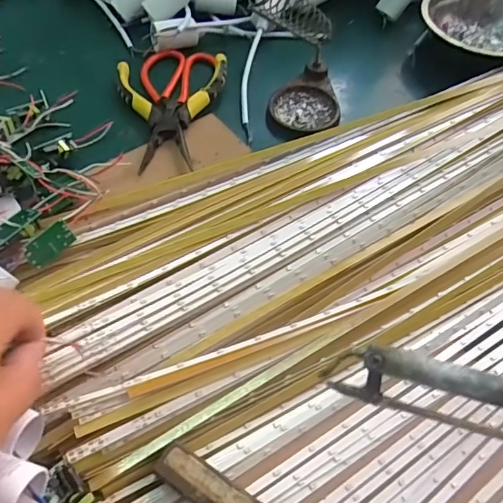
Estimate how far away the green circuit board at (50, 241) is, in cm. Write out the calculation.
Edge pixels: (27, 261), (70, 230)
True span across the line of sight ≈ 3.7 cm
Apparent span = √((70 − 27)² + (261 − 230)²) = 53 px
Focal length ≈ 500 px
Depth = focal length × true span ÷ apparent span = 500 × 3.7 ÷ 53 = 34.9 cm
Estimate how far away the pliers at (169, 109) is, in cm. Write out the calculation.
Edge pixels: (192, 54), (192, 171)
True span across the line of sight ≈ 10.6 cm
Apparent span = 171 − 54 = 117 px
Depth = focal length × true span ÷ apparent span = 500 × 10.6 ÷ 117 = 45.3 cm
